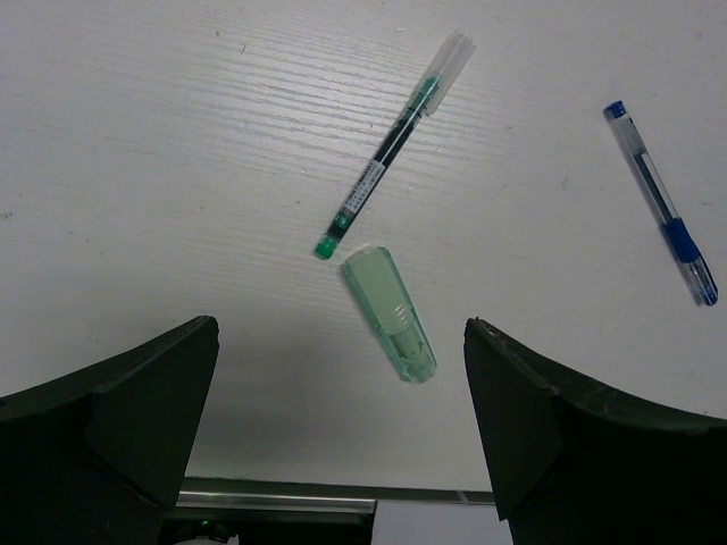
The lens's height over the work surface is 24.5cm.
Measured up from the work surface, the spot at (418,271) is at 0.0cm.
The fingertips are 10.2cm off the work surface.
